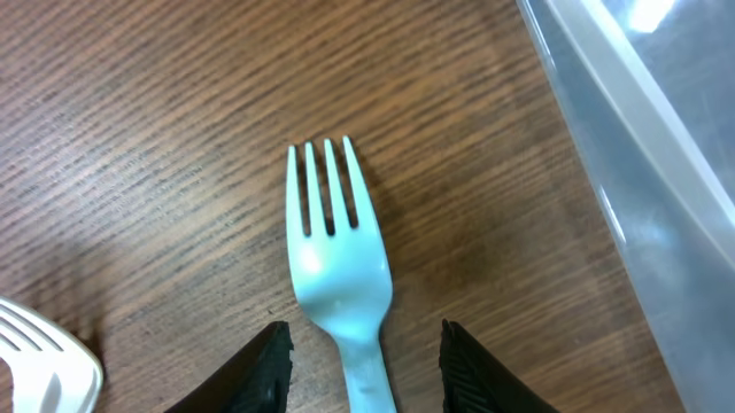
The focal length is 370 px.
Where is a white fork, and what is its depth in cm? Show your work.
Position in the image: (338, 263)
Edge pixels: (294, 289), (388, 268)
Apparent size = sqrt((388 - 294)^2 + (289 - 268)^2) = 96 px
Real size ≈ 2.7 cm
Depth = focal length * real size / apparent size = 370 * 2.7 / 96 = 10.4 cm
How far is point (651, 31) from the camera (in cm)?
9.2
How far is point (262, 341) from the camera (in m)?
0.079
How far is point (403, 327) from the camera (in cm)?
11.2
